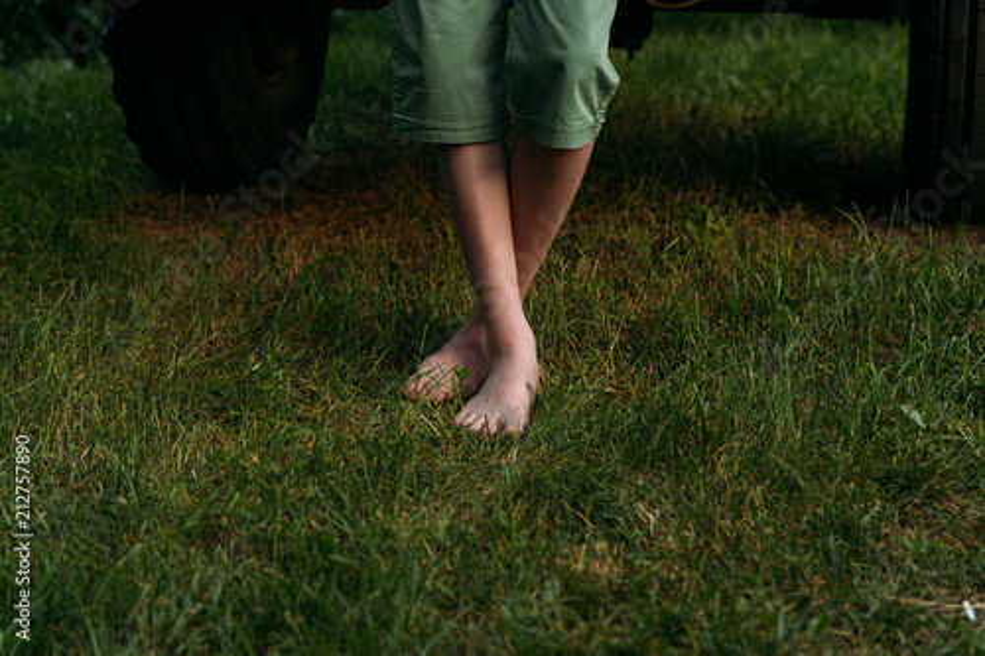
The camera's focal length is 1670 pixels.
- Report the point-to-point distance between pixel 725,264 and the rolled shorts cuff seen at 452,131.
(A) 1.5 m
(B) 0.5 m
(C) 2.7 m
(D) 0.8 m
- D
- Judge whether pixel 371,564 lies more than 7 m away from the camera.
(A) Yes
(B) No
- B
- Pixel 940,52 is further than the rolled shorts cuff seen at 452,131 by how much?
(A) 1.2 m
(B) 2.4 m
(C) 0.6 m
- C
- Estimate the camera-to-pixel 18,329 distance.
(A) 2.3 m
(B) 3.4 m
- B
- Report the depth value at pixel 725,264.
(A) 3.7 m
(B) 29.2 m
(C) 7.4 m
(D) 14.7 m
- A
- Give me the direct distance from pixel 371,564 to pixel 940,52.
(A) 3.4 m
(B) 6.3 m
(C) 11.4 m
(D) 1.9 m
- D
